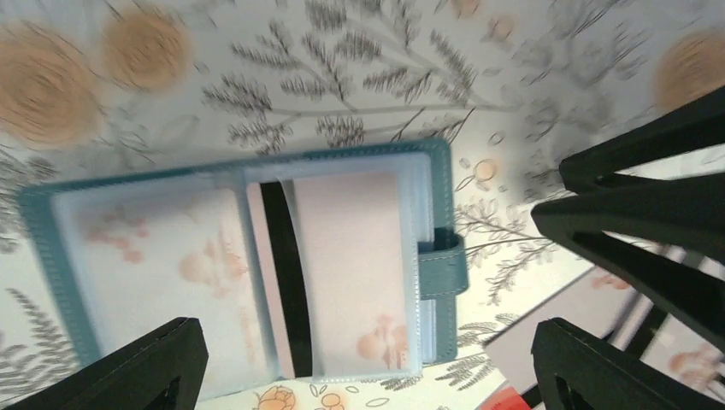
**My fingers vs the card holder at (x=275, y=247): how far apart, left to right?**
That's 3.6 cm left.

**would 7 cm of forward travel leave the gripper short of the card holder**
No

